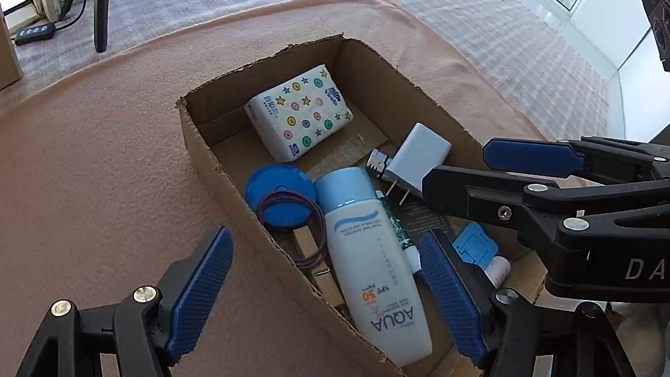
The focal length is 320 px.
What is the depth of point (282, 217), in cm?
22.3
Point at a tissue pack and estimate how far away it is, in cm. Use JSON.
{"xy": [299, 118], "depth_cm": 24.0}
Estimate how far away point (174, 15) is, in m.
0.352
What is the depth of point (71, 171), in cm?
20.1
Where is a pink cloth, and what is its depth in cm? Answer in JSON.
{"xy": [67, 180], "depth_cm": 19.6}
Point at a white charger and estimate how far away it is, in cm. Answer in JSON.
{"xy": [416, 154], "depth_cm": 24.8}
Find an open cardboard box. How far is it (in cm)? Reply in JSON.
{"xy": [206, 149], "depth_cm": 18.3}
